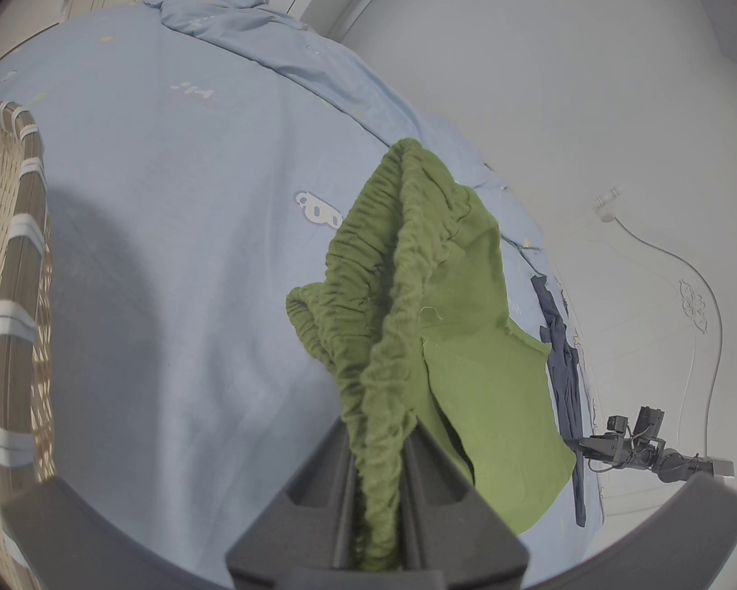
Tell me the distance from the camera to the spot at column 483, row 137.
About 1.177 metres.
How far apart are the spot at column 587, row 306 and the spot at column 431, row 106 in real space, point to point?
About 1.337 metres.
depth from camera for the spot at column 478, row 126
About 1.128 metres.
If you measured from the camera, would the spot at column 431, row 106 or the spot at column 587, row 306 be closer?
The spot at column 587, row 306.
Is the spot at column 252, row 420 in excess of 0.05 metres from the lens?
Yes.
